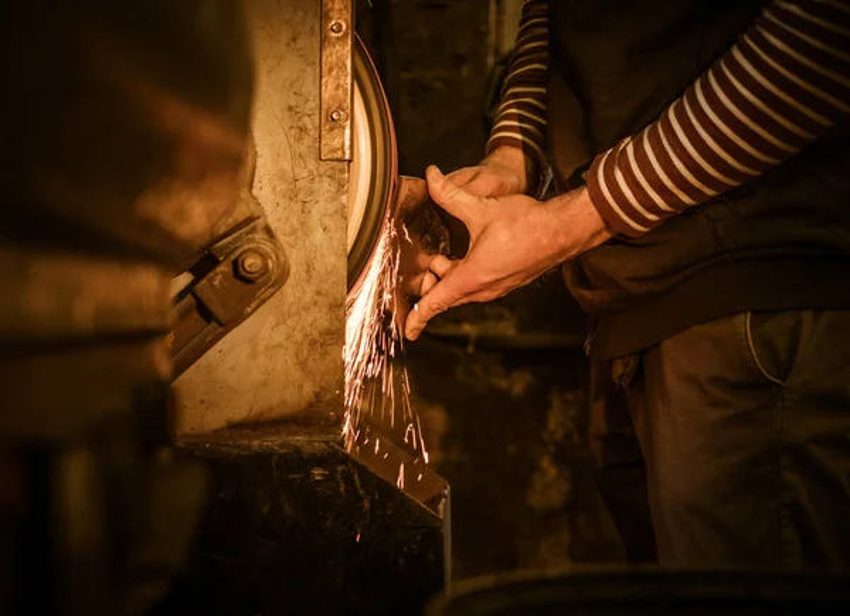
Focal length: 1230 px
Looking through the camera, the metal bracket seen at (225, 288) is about 41 inches away.
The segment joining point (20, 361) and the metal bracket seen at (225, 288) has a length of 12 inches.
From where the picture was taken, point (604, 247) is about 51 inches away.
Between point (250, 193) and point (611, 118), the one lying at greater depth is point (611, 118).
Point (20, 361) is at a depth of 29 inches.
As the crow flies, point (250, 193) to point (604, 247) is 16 inches.
